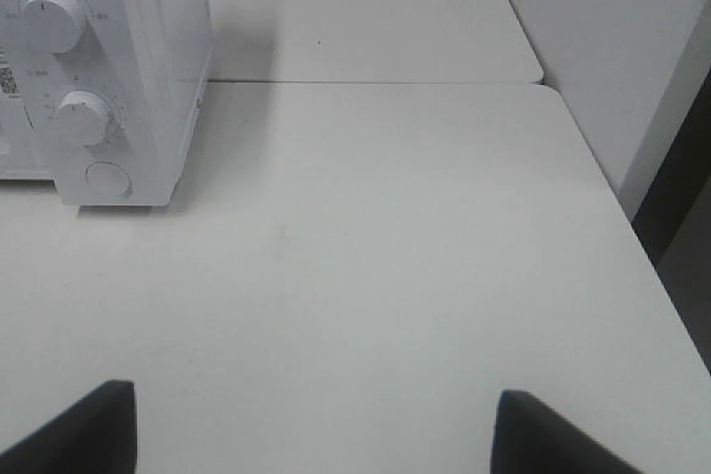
how far do the fingers have to go forward to get to the microwave at column 77, row 94 Answer: 36.3 cm
From the wrist camera view, how far is the power knob at column 85, row 120 from the fingertips? Answer: 39.5 cm
lateral delta fingertips to the microwave at column 77, row 94 Answer: 17.1 cm to the left
How far must the arm move sideways so the gripper is aligned with the round button at column 56, row 23? Answer: 16.5 cm to the left
